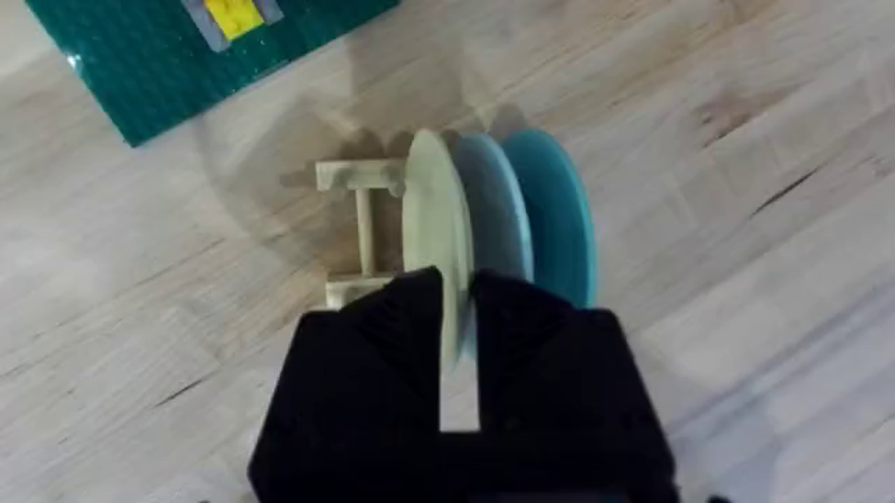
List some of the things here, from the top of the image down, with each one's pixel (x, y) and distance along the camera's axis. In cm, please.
green baseplate: [147, 63]; 25.8 cm
light blue plate: [557, 204]; 21.3 cm

